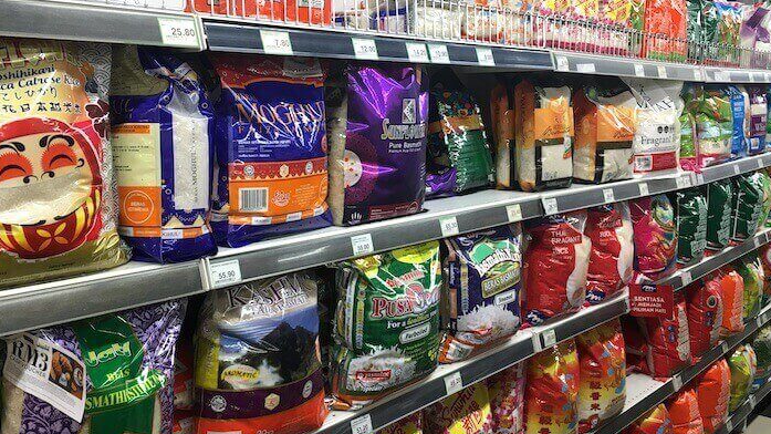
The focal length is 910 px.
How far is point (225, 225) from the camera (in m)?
1.844
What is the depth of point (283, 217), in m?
1.904
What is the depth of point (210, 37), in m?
1.678
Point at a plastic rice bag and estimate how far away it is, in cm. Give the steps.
Location: (386, 321)
Edge pixels: (356, 402), (414, 245)
Size in the image = √((414 − 356)² + (402 − 245)²) = 167 px
Real size ≈ 38.0 cm
Distance = focal length × real size ÷ size in the image = 910 × 38.0 ÷ 167 = 207.1 cm
